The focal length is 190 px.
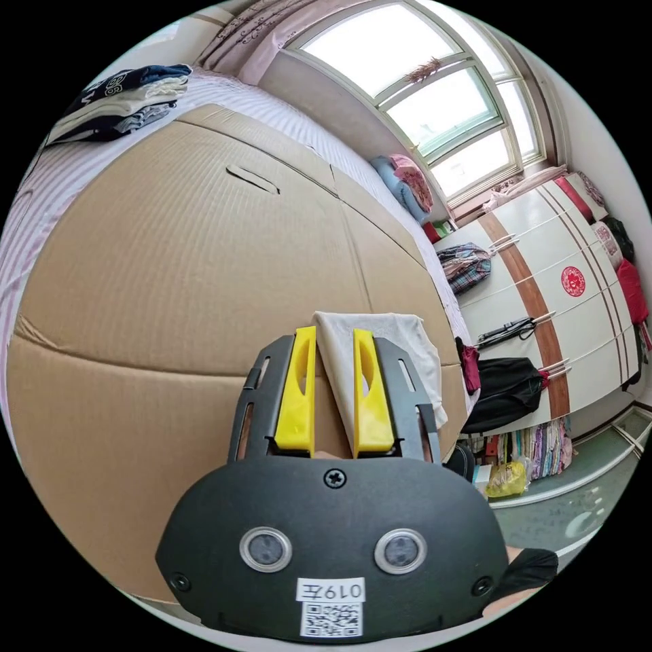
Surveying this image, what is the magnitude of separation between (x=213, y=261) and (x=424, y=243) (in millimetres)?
2272

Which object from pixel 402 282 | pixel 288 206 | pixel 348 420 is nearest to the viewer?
pixel 348 420

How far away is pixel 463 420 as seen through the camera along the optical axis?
884mm

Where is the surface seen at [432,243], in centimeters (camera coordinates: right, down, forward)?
(199.0, -169.4, 317.5)

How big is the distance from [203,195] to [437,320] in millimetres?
1136

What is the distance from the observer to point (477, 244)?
257.9 cm

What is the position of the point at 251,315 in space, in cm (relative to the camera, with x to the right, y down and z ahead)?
(-11.9, -2.4, 27.9)

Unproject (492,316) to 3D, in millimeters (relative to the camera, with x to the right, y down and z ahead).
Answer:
(2555, -234, 2359)

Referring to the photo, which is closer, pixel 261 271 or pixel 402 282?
pixel 261 271

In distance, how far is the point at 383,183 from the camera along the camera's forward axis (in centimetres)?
186.2

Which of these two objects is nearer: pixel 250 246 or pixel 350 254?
pixel 250 246

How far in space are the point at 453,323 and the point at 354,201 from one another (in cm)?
131.4

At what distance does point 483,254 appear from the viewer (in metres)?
2.381

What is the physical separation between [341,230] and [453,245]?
347.4 cm

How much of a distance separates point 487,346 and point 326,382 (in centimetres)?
317.1

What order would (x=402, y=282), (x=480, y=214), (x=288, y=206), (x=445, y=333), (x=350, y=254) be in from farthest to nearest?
(x=480, y=214), (x=445, y=333), (x=402, y=282), (x=350, y=254), (x=288, y=206)

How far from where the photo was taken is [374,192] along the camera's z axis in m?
1.302

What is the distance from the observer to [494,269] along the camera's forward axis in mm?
2347

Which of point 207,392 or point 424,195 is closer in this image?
point 207,392

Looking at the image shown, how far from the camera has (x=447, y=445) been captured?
0.629m

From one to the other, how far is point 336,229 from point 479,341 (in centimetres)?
301.9

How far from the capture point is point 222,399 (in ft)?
0.685

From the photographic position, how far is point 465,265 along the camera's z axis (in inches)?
98.02
